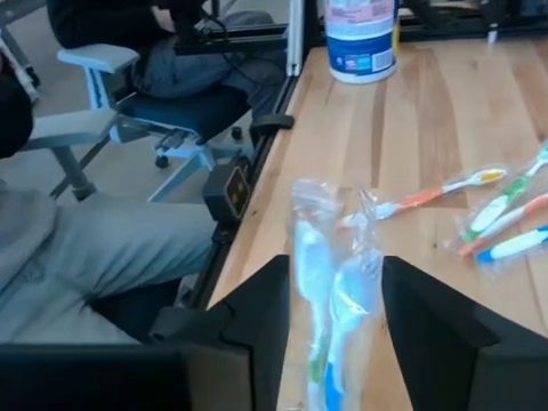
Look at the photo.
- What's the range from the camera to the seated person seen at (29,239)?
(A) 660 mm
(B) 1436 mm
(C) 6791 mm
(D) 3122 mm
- (A) 660 mm
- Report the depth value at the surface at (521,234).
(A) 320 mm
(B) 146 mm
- (A) 320 mm
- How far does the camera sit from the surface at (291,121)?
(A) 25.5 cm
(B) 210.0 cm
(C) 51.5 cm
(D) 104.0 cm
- (C) 51.5 cm
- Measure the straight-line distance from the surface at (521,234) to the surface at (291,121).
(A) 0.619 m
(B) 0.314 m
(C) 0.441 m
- (B) 0.314 m
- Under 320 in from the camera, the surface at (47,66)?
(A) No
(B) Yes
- (B) Yes
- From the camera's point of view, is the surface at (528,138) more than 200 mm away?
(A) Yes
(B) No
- (A) Yes
